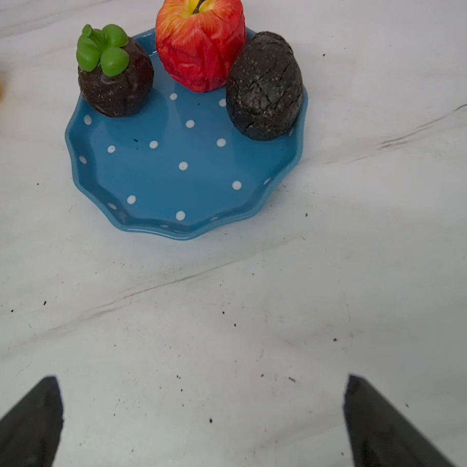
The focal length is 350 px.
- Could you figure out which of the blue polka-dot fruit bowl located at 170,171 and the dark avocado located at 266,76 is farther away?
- The more distant is the blue polka-dot fruit bowl.
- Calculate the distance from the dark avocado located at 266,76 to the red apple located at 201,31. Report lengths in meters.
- About 0.057m, straight-line.
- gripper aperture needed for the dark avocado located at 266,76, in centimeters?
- Just about 5.2cm.
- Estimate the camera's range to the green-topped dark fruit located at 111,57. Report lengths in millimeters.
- Roughly 256mm from the viewpoint.
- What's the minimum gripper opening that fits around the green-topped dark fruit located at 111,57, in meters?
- That'd be about 0.058m.
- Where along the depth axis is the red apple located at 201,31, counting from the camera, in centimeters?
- The red apple located at 201,31 sits about 24.4cm away.
